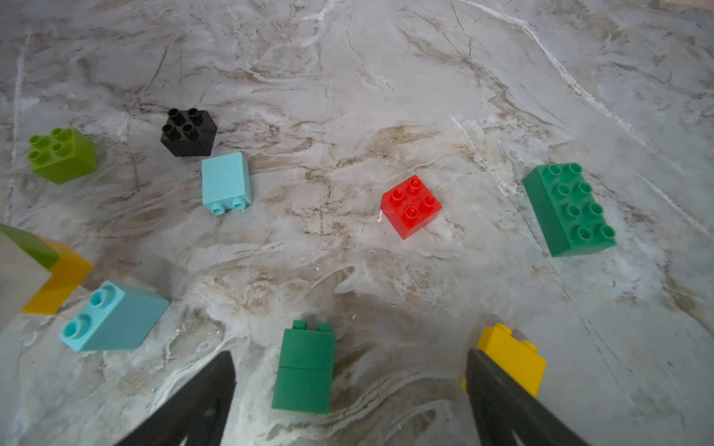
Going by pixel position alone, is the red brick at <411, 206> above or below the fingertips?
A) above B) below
A
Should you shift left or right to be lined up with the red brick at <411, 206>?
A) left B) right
B
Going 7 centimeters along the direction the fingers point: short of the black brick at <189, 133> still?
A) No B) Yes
B
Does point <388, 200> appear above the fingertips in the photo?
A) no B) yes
B
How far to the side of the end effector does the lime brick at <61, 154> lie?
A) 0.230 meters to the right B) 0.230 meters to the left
B
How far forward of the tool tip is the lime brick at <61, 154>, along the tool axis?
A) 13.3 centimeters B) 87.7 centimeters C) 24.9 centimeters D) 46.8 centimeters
A
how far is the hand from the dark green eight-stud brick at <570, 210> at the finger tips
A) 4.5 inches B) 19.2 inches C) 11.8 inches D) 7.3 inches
D
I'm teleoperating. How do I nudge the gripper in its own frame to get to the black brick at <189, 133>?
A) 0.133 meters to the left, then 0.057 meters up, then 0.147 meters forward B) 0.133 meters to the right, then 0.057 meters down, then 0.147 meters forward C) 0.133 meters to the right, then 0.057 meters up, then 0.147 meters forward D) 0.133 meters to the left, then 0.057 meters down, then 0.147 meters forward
A
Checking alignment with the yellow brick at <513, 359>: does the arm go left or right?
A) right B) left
A
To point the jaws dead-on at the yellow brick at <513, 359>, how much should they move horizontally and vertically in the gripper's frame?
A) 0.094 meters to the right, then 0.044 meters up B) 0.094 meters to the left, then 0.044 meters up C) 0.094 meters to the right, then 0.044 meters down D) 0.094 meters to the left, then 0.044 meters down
C
